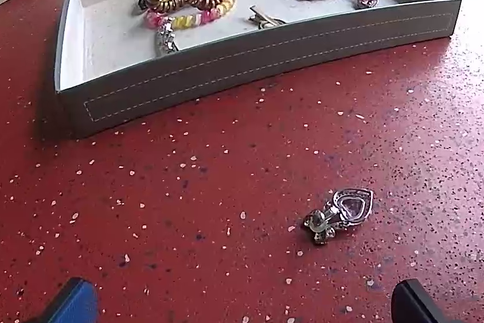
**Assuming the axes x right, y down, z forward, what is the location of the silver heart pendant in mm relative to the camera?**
(41, 15, 148)

